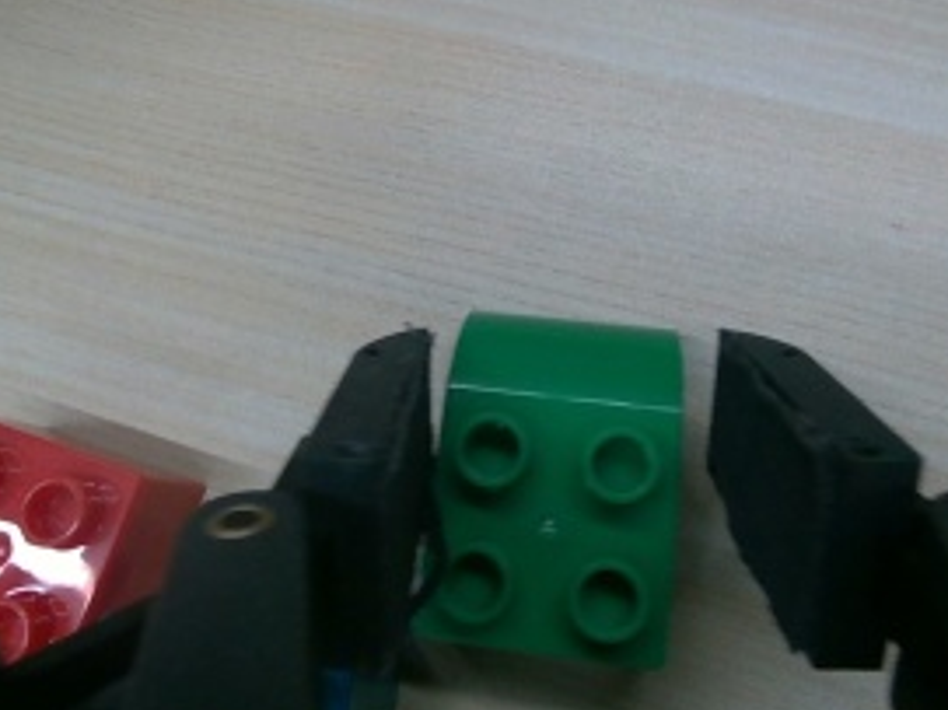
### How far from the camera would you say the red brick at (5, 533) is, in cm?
10.3 cm

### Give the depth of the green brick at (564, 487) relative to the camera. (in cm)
8.6 cm

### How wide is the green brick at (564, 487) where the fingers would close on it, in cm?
2.8 cm

